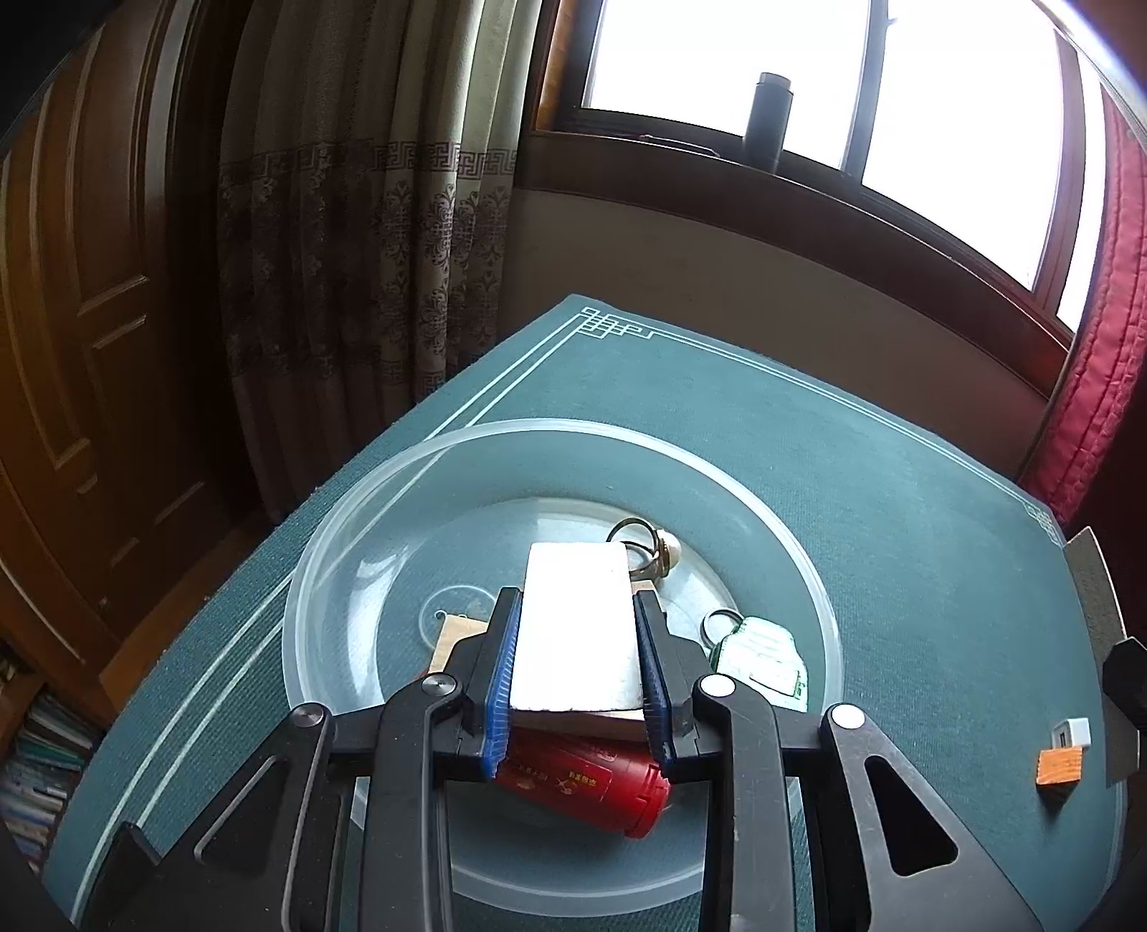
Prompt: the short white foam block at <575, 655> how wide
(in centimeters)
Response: I'd say 3 cm.

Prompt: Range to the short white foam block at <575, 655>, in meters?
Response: 0.10 m.

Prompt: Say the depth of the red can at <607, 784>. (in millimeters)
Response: Roughly 110 mm from the viewpoint.

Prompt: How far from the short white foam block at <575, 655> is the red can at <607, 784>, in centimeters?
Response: About 5 cm.

